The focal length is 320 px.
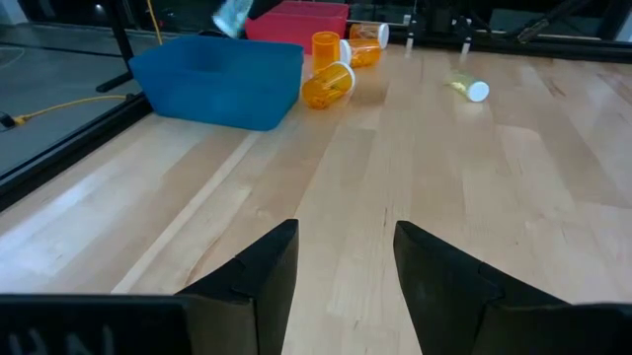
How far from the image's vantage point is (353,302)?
20.9 centimetres

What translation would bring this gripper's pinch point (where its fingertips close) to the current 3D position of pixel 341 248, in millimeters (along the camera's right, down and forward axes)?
(7, 32, 135)

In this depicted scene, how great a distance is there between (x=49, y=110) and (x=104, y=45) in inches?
65.81

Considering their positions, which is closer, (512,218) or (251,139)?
(512,218)

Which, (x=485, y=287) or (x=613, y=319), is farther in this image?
(x=485, y=287)

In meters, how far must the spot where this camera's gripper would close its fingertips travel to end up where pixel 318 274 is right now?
0.127

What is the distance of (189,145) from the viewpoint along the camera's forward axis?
357 millimetres

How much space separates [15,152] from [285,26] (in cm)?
219.9

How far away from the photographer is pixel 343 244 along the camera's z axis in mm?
248

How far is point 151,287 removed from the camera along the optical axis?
0.217 m

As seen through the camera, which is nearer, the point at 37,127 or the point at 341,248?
the point at 341,248

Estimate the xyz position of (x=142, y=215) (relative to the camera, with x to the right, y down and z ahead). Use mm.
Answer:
(-150, 30, 271)

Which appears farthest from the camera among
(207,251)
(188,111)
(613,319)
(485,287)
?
(188,111)

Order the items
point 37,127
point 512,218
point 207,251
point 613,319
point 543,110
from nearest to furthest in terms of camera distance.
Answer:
point 613,319 < point 207,251 < point 512,218 < point 543,110 < point 37,127

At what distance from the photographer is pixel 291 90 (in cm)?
41.1

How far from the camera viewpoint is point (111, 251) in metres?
0.241

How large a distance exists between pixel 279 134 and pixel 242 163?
0.219 feet

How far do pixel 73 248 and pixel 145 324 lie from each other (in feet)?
0.888

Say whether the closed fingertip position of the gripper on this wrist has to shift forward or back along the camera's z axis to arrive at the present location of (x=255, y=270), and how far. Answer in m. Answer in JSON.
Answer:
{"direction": "back", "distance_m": 0.040}

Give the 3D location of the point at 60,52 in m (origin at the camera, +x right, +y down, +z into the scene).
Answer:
(-2.745, -1.363, 3.363)

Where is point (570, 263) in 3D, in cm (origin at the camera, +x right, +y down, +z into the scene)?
(18.5, 6.1, 23.3)

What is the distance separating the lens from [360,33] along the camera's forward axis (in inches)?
24.72

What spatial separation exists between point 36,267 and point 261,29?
20.25 inches

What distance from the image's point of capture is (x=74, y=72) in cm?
293.2

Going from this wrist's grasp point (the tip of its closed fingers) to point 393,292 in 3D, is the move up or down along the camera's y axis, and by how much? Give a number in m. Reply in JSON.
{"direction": "down", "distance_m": 0.056}

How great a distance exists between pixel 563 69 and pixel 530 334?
26.74 inches

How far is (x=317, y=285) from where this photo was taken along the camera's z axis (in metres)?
0.219
